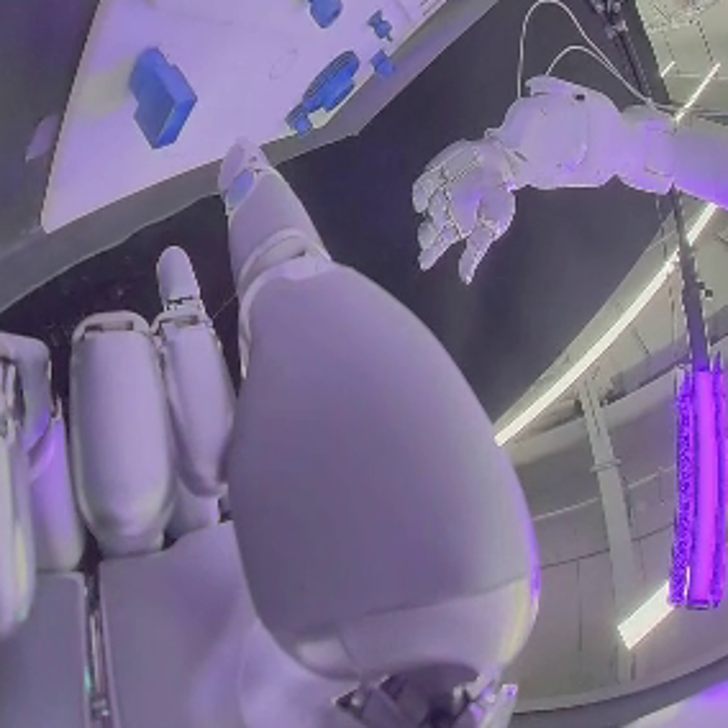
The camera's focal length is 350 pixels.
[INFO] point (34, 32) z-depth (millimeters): 45
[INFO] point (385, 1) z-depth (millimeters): 212
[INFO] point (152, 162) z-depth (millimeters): 158
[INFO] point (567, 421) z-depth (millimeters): 2869
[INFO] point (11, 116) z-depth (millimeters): 57
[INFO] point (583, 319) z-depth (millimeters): 1290
